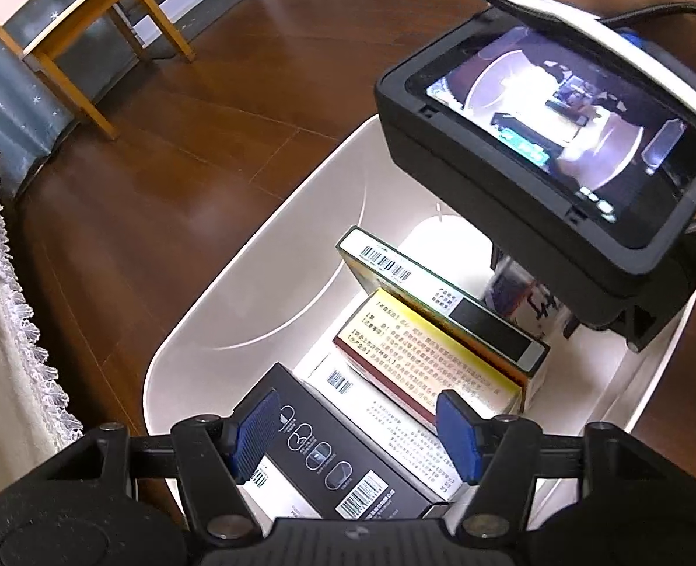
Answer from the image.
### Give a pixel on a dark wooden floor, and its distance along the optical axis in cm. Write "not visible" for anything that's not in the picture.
(254, 108), 83.8 cm

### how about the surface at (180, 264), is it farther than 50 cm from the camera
yes

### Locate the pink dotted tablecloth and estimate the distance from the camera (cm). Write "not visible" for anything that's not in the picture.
not visible

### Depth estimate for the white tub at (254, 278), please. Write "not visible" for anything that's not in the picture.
24.6 cm

